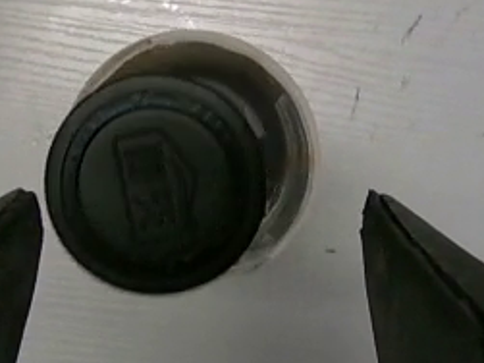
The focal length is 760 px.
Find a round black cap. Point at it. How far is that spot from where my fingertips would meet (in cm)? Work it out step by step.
Where the fingertips would meet: at (199, 211), depth ≈ 14.9 cm
Round black cap: at (157, 168), depth ≈ 10.1 cm
Ahead = object depth - fingertip depth = 10.1 - 14.9 = -4.8 cm
Right of the fingertips ≈ -0.4 cm
Down from the fingertips ≈ -1.1 cm
Total distance = √(ahead² + right² + down²) = √((-4.8)² + (-0.4)² + (-1.1)²) = 4.9 cm
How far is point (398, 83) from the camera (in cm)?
35.1
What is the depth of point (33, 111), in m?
0.351
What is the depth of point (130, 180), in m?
0.102
